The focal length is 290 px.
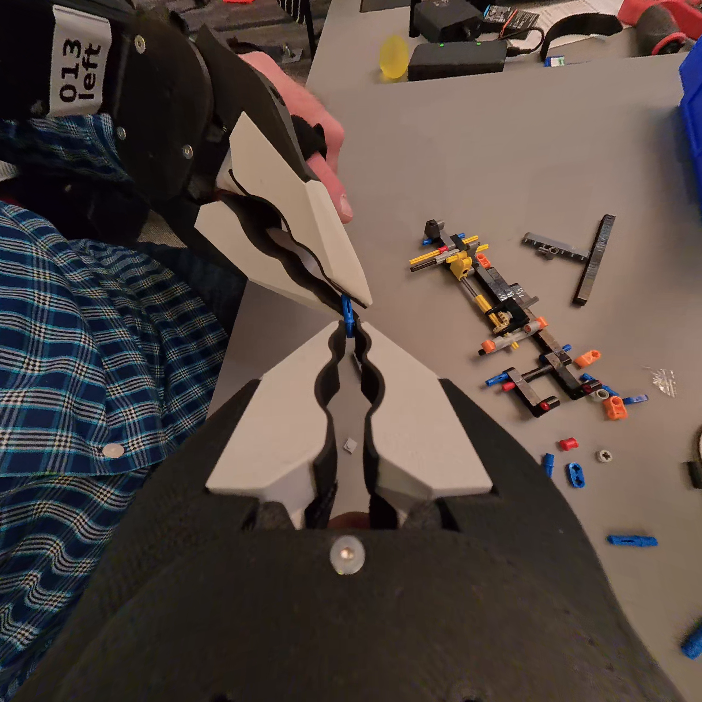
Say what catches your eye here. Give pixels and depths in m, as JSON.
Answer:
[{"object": "long black beam", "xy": [594, 262], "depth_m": 0.250}, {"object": "plaid sleeve", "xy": [95, 342], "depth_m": 0.182}, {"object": "grey table", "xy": [494, 152], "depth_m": 0.332}, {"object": "assembly", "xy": [569, 467], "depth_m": 0.195}]

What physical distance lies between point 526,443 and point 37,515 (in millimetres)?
296

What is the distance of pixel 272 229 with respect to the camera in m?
0.18

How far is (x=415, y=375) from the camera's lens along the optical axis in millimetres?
97

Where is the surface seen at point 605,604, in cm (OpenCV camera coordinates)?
(4.1, 4.1, 4.7)

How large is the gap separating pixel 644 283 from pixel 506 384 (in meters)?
0.15

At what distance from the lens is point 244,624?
42 millimetres

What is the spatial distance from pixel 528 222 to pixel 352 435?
26.3 cm

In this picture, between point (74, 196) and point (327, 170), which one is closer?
point (327, 170)

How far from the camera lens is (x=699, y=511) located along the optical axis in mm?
180

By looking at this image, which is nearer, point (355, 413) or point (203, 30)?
point (203, 30)

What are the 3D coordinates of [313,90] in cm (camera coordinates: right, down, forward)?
(-5.9, -40.6, 46.0)

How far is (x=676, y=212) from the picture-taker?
10.55 inches

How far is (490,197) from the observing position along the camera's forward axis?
0.31m

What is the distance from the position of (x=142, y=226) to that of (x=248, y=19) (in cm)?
211.0

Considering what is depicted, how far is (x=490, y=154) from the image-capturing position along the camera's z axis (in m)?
0.33

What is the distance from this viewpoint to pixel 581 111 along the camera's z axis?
0.34 m

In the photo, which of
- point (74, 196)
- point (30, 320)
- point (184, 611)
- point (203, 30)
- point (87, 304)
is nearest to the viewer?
point (184, 611)
